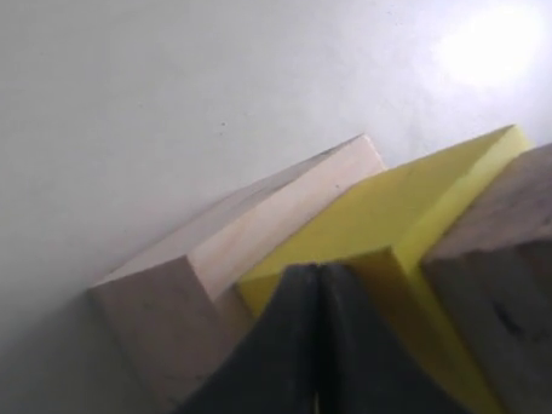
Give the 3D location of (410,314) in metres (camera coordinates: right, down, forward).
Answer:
(0.026, 0.021, 0.116)

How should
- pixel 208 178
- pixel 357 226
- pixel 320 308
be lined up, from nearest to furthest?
1. pixel 320 308
2. pixel 357 226
3. pixel 208 178

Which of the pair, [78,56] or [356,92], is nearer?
[78,56]

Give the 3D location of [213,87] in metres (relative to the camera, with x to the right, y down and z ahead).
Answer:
(-0.028, -0.053, 0.263)

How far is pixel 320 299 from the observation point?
0.340 ft

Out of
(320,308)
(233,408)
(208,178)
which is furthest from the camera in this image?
(208,178)

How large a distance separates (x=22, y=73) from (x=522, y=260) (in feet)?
0.614

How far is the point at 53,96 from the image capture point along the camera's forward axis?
222mm

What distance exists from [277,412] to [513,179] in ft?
0.262

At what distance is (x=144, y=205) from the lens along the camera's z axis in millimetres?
234

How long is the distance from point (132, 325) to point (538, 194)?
5.44 inches

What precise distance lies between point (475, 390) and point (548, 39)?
414 mm

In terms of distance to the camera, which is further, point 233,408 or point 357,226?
point 357,226

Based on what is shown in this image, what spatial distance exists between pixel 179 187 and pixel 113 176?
0.088ft

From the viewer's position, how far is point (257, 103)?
274 mm

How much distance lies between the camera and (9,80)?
21.5 cm

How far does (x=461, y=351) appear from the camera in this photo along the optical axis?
0.378ft

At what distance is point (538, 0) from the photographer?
454 mm

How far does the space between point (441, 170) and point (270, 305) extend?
0.066 metres

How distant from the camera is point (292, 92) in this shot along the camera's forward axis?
0.944ft

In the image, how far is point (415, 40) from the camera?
35.3 centimetres

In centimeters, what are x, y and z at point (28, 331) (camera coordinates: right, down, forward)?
(-7.9, 3.9, 20.4)

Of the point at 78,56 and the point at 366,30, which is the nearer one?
the point at 78,56
